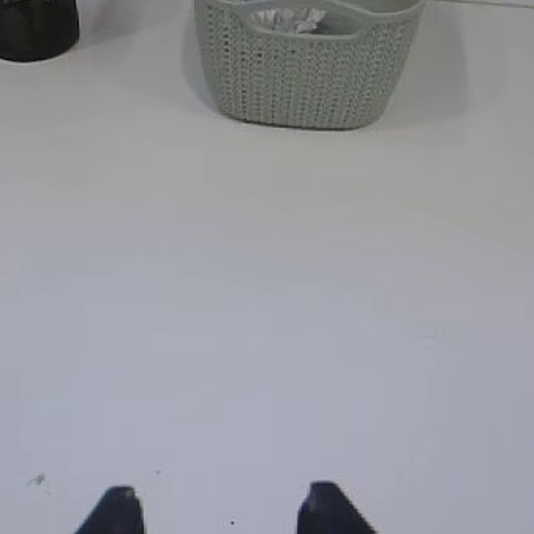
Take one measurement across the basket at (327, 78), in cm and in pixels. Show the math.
True size ≈ 13.2 cm
Edges: (203, 62), (403, 62)
Apparent size = 403 - 203 = 200 px
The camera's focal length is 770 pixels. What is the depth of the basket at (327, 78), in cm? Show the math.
Distance = focal length × true size / apparent size = 770 × 13.2 / 200 = 50.8 cm
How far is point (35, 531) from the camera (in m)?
0.35
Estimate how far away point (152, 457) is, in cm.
37.7
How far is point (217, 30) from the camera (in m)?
0.49
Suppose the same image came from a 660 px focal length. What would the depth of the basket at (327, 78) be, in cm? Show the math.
Distance = focal length × true size / apparent size = 660 × 13.2 / 200 = 43.6 cm
